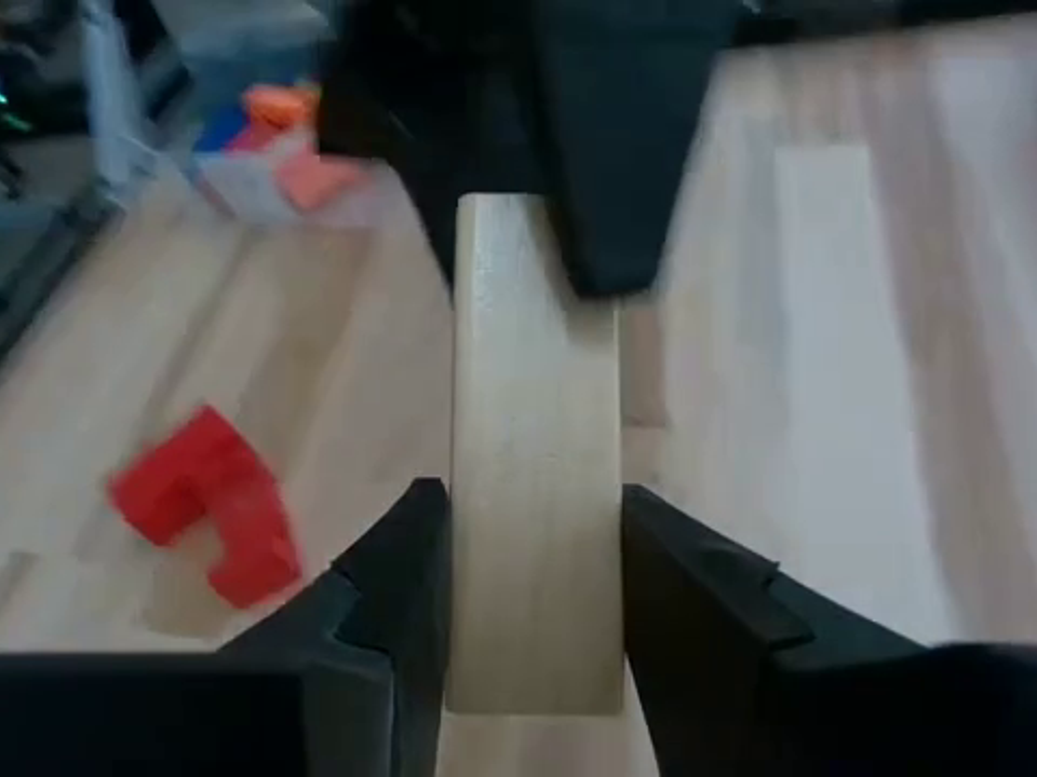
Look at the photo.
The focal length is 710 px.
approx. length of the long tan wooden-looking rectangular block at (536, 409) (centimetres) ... 7.4
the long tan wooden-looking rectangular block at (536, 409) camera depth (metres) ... 0.101
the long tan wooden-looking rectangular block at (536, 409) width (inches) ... 0.9
